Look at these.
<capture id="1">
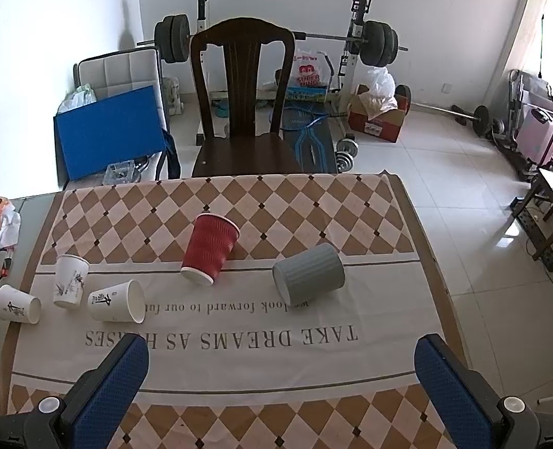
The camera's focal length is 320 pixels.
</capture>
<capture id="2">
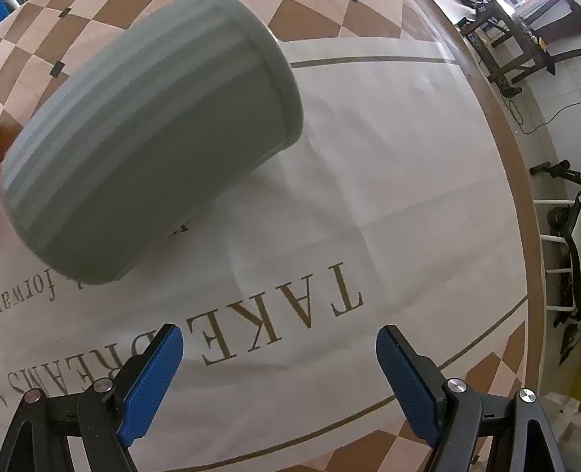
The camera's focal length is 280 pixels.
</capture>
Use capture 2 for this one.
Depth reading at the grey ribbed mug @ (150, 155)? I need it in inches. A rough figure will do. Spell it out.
three inches
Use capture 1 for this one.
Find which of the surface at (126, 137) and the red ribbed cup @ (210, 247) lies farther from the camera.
the surface at (126, 137)
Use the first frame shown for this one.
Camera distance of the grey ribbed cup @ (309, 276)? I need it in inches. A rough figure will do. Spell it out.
twenty inches
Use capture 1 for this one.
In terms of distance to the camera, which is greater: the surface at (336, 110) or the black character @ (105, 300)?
the surface at (336, 110)
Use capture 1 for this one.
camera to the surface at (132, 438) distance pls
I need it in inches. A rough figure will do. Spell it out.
fifteen inches
